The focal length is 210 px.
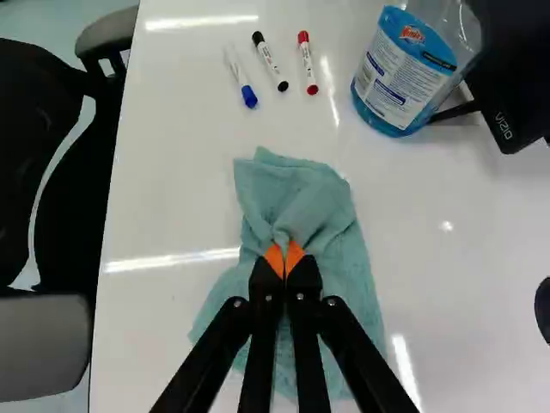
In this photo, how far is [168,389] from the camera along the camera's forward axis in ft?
0.267

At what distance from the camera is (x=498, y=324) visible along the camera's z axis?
0.672 feet

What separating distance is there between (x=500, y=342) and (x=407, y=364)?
4.04 inches

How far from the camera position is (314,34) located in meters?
0.340

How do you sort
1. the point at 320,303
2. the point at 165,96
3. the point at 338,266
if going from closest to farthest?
the point at 320,303
the point at 338,266
the point at 165,96

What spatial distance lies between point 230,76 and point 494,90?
0.339 meters

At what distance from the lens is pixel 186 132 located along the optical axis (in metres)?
0.279

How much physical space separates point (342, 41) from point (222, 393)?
500 millimetres

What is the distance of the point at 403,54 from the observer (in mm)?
198

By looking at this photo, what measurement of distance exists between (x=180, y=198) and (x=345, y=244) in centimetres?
19.9

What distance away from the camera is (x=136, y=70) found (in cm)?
31.7

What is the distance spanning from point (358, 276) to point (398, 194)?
121 millimetres

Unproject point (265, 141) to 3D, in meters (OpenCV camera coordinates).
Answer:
(-0.023, -0.098, 0.274)

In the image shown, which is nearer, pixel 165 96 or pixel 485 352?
pixel 485 352

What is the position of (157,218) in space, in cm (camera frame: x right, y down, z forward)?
(-14.8, 0.4, 24.1)

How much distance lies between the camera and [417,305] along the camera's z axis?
0.211 metres

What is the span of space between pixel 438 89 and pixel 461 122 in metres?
0.129

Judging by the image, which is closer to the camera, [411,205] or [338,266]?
[338,266]

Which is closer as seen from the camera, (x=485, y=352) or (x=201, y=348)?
(x=201, y=348)

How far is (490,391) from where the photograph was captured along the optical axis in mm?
186

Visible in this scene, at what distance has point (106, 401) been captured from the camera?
0.183 m

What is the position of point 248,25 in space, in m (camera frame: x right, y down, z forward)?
(-0.059, -0.326, 0.347)

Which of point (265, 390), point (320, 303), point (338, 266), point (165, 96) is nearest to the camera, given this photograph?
point (265, 390)
